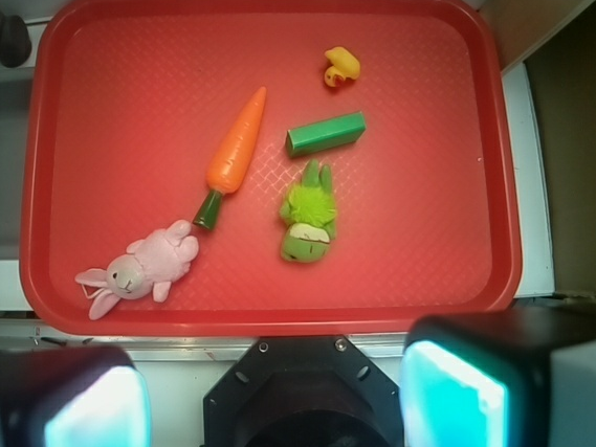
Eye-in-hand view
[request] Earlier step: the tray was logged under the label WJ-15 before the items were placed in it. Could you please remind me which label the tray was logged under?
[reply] WJ-15
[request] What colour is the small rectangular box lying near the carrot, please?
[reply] Green
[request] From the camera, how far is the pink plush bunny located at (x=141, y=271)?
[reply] 10.2 inches or so.
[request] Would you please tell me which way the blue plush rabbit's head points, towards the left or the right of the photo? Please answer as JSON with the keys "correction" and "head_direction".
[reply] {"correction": "The plush rabbit is pink, not blue.", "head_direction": "left"}
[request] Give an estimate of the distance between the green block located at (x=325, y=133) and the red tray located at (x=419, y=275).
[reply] That's roughly 5.8 inches.
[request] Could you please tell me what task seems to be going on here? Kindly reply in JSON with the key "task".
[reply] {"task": "The gripper seems to be positioned over a tray of small toys and other items, probably to pick up or sort them."}
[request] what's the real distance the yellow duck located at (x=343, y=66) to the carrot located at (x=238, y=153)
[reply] 4.7 inches
